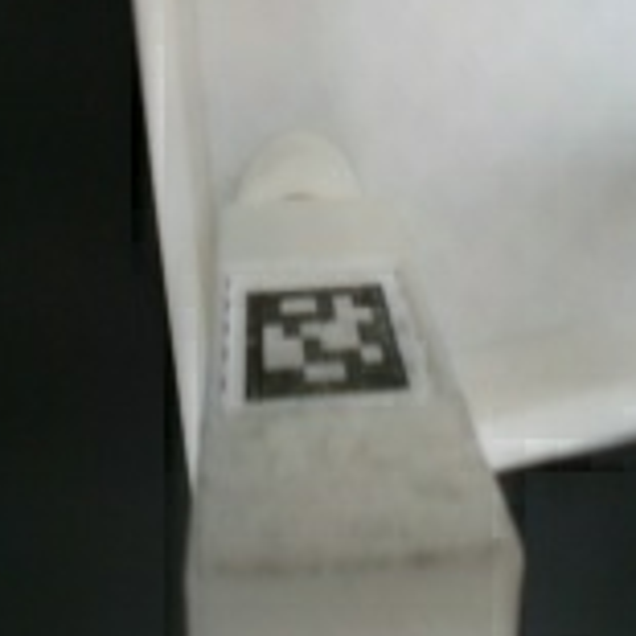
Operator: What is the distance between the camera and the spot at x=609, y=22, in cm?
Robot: 14.7 cm
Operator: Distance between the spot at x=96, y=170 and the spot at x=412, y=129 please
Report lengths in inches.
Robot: 2.8 in
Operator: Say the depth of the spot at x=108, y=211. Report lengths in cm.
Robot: 14.9 cm
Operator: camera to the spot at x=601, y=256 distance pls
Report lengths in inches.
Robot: 6.1 in
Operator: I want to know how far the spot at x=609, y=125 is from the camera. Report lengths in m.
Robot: 0.151 m
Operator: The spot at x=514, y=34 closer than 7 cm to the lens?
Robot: no
